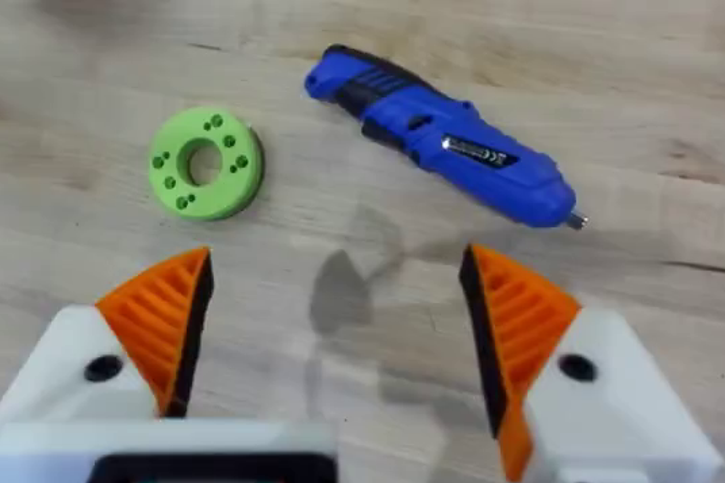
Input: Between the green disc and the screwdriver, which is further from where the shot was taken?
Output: green disc
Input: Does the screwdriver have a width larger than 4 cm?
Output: yes
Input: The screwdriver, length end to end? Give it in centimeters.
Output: 20.3
